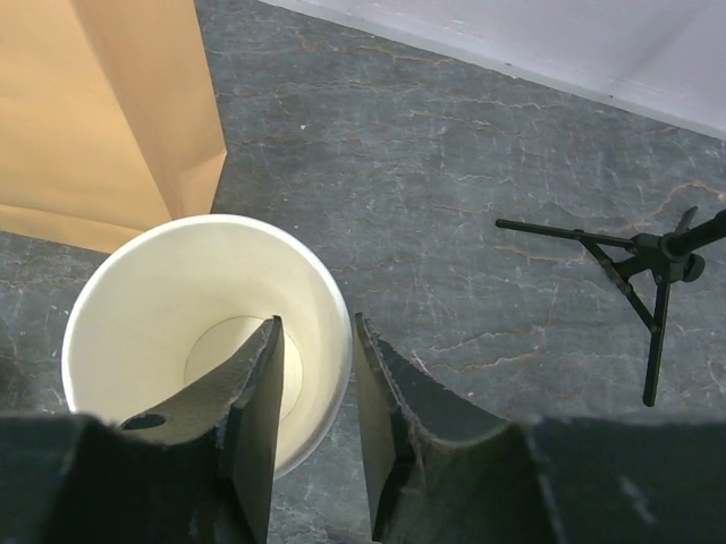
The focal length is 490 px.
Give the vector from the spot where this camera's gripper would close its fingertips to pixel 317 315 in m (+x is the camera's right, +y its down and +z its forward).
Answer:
(-0.003, -0.001, 0.028)

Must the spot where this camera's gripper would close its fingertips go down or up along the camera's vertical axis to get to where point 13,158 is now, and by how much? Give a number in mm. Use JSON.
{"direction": "up", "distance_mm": 78}

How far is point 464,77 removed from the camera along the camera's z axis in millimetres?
481

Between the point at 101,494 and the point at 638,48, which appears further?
the point at 638,48

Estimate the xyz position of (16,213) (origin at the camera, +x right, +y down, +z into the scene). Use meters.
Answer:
(-0.247, -0.042, 0.328)

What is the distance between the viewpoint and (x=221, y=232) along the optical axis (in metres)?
0.163

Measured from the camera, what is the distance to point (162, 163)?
279 millimetres

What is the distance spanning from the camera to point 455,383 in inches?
15.33

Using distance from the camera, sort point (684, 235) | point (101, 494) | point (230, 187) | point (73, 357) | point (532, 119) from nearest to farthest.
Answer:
point (101, 494), point (73, 357), point (684, 235), point (230, 187), point (532, 119)

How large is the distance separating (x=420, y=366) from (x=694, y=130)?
1.210 ft

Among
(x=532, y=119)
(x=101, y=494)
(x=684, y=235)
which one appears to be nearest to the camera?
(x=101, y=494)

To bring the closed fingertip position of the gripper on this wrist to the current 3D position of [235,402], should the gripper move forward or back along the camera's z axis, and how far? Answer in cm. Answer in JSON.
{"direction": "back", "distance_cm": 6.8}

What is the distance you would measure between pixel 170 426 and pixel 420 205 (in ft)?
1.246

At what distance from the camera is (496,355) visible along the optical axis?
401 mm

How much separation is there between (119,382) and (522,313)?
13.06 inches

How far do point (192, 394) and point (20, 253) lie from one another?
0.372m

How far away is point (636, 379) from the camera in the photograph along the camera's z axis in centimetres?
41.4

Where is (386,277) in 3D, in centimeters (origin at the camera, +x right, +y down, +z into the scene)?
(1.8, 0.4, 40.7)

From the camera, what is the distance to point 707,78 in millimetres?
477

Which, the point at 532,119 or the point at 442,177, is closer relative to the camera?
the point at 442,177

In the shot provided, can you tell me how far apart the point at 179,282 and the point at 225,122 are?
0.952ft

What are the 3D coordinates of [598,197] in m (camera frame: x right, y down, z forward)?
(0.213, -0.068, 0.462)

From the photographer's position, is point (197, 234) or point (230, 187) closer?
point (197, 234)

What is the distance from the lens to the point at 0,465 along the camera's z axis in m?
0.030

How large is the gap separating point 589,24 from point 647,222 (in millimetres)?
185

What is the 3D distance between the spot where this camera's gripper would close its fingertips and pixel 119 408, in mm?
77

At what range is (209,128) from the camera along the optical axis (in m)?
0.358
